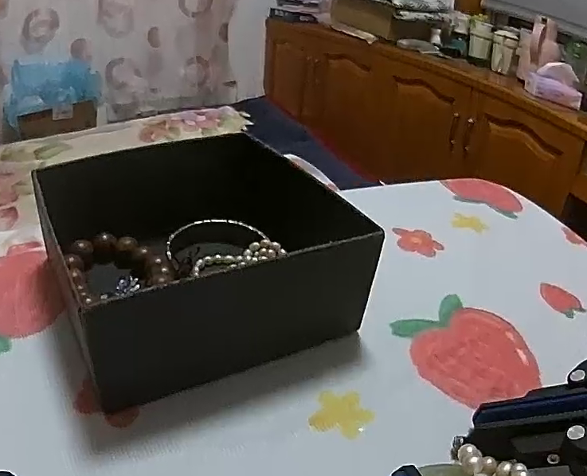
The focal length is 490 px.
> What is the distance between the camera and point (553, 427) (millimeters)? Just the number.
156
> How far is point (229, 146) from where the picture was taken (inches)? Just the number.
11.4
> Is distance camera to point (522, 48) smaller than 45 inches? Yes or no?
No
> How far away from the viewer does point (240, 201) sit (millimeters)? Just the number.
304
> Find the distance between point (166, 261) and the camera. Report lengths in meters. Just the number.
0.241
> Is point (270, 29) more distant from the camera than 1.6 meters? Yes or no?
Yes
